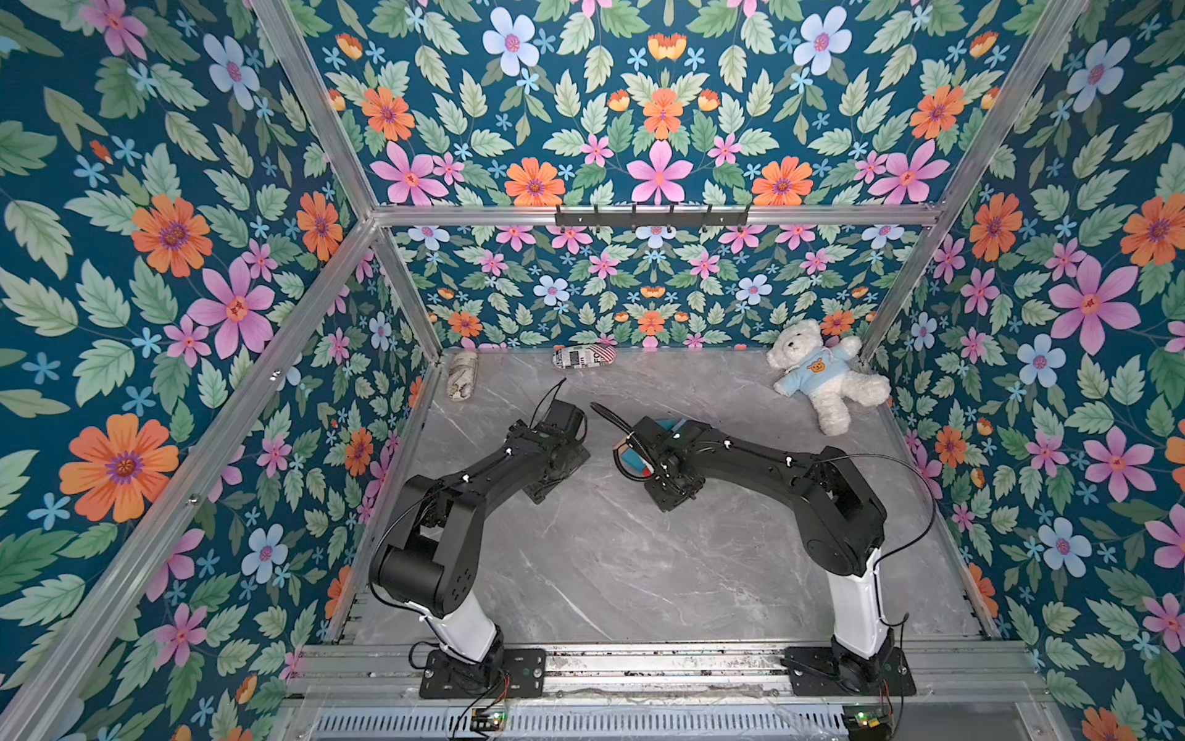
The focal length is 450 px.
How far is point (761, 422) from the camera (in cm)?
109.0
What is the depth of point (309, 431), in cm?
81.2
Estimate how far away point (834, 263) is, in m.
1.062
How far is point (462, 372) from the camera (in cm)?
113.2
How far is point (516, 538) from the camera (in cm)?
90.7
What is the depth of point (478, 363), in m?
1.191
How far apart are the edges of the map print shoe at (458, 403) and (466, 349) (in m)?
0.162
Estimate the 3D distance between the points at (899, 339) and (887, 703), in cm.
79.7
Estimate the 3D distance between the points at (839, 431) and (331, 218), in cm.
112.6
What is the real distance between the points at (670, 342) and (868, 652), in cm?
82.2
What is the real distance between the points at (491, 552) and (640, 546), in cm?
29.0
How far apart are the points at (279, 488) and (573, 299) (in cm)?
71.0
